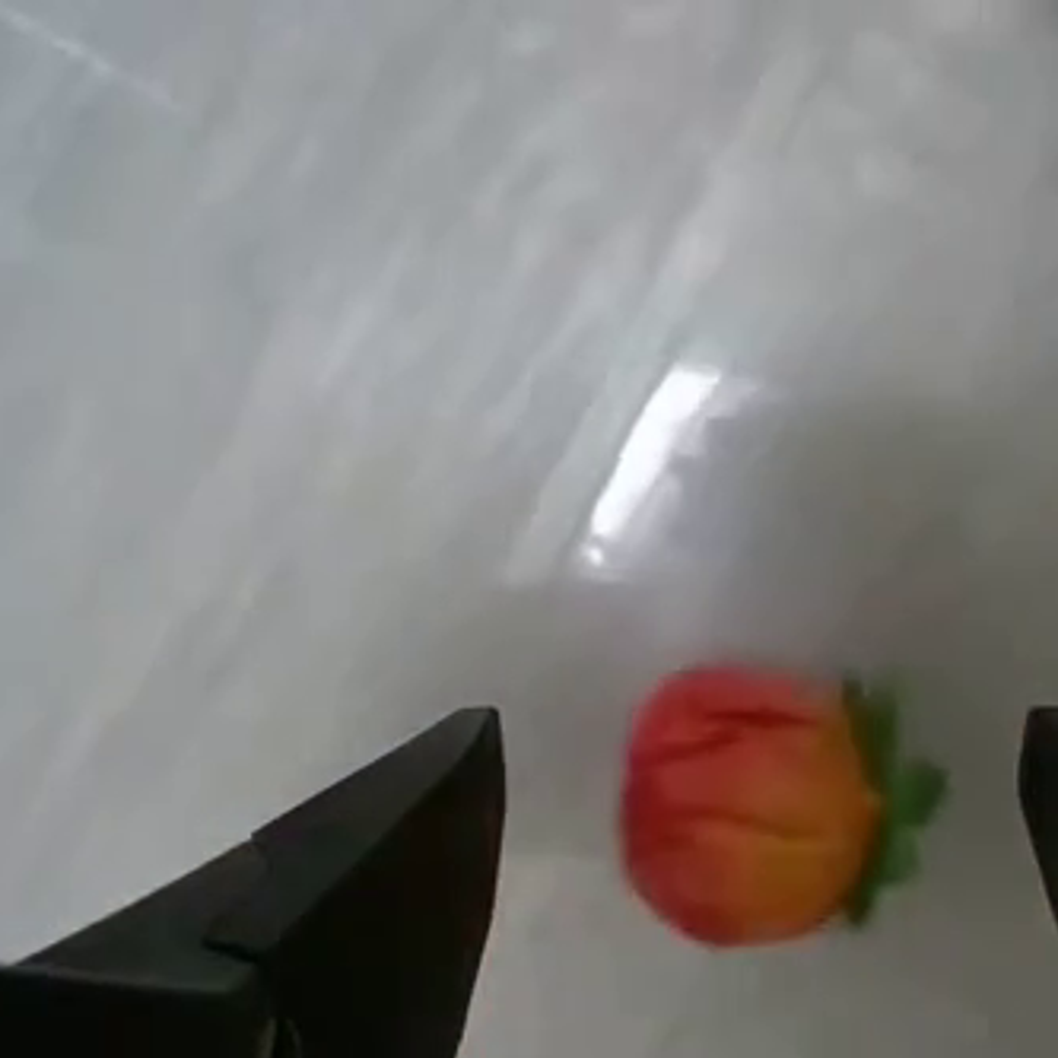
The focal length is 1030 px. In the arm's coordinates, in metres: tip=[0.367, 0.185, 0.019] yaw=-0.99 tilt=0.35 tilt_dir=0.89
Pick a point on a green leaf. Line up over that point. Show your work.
Green leaf: at (907, 792)
Spot straight below the gripper: (764, 745)
Offset right in the picture ~ 0.018 m
Offset up in the picture ~ -0.009 m
Picture right, in the arm's axes = (cos(yaw), sin(yaw)) = (cos(-0.99), sin(-0.99)) = (0.549, -0.836)
Picture up, in the arm's axes = (-sin(yaw), cos(yaw)) = (0.836, 0.549)
Move = offset right * picture right + offset up * picture up = 0.018 * (0.549, -0.836) + (-0.009) * (0.836, 0.549) = (0.002, -0.020) m
New position = tip + move = (0.367, 0.185) + (0.002, -0.020) = (0.369, 0.165) m
Distance to move = sqrt(0.002**2 + (-0.020)**2) = 0.02010 m
Lined up to begin with (within 0.02 m)? 0.02010 >= 0.02, so no
